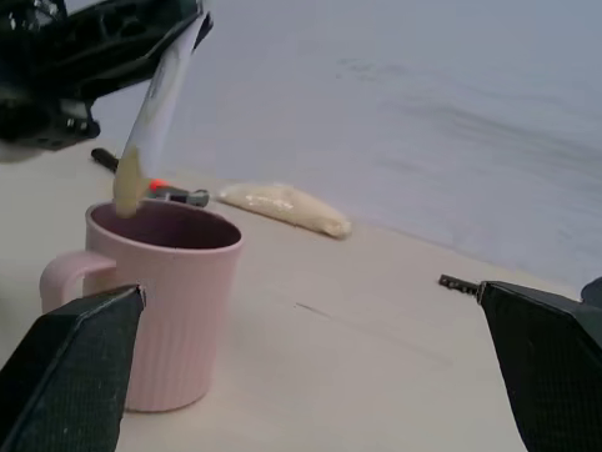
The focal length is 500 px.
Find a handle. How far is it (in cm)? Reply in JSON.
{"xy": [73, 266], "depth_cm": 20.3}
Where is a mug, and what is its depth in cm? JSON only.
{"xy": [180, 341], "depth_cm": 24.1}
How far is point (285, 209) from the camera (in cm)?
66.1
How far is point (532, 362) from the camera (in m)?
0.080
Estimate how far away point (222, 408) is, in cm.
27.1
